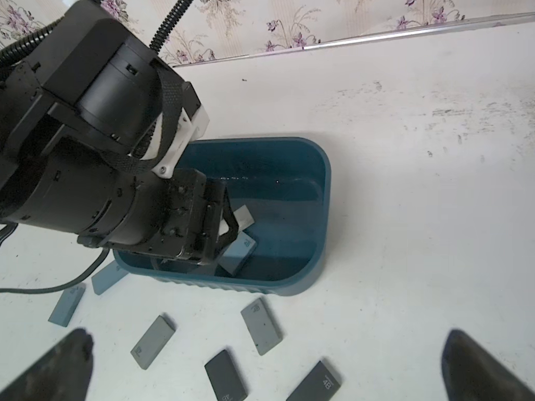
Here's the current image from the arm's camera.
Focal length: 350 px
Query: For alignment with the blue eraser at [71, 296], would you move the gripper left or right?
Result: Left.
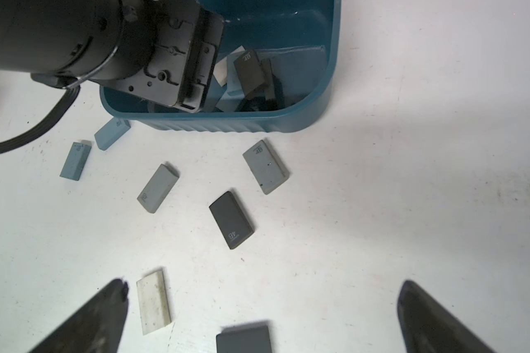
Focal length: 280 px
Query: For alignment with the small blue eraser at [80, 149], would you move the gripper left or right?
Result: Left.
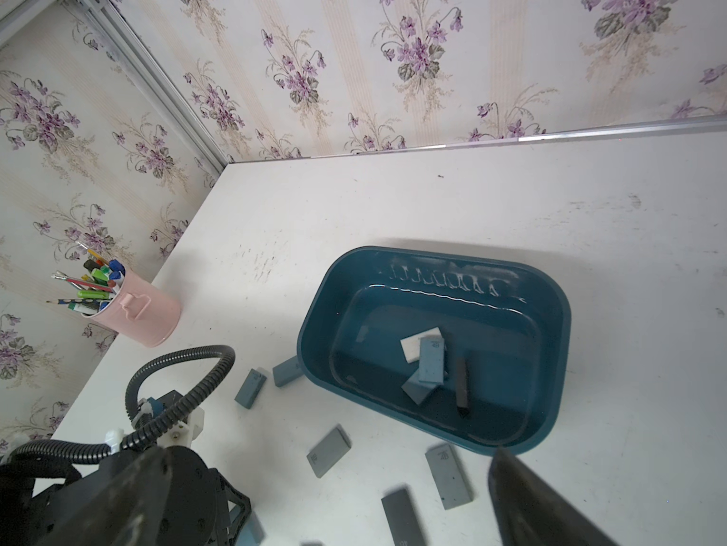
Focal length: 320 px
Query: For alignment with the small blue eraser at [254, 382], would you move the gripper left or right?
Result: Left.
